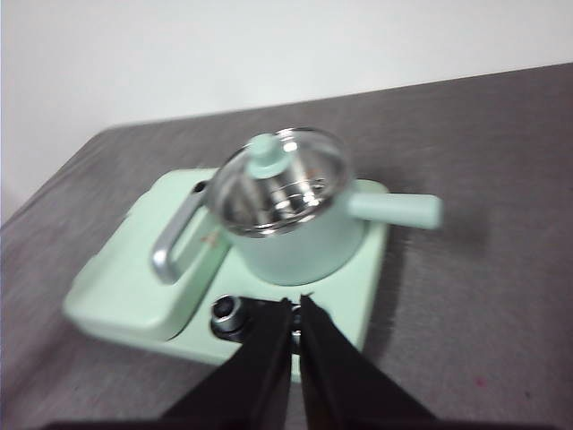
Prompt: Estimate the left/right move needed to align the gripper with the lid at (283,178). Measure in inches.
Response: Roughly 0.4 inches to the left.

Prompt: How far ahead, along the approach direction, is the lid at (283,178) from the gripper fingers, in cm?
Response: 28.8 centimeters along the approach axis.

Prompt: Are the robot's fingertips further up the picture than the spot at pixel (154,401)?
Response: Yes.

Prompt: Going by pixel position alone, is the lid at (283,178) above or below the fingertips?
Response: The lid at (283,178) appears above the fingertips in the image.

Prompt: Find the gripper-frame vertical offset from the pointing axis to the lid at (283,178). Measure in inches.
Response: Move 1.7 inches down.

